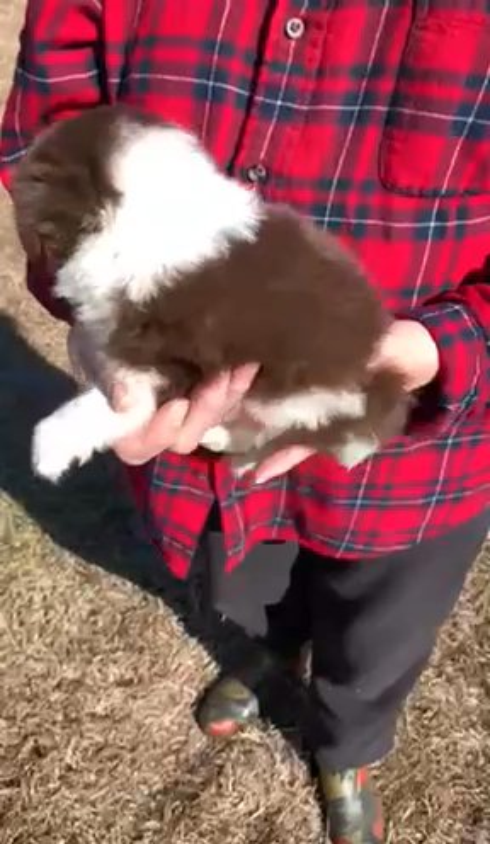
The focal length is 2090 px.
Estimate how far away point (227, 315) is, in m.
1.863
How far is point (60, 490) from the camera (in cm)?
346.2
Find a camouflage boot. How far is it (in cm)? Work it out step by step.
Pixel: (242, 693)
Edge pixels: (201, 729), (301, 654)
Apparent span = √((301 - 201)² + (729 - 654)²) = 125 px
Real span ≈ 18.0 cm
Depth = focal length × real span / apparent span = 2090 × 18.0 / 125 = 301.0 cm
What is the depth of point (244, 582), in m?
2.695
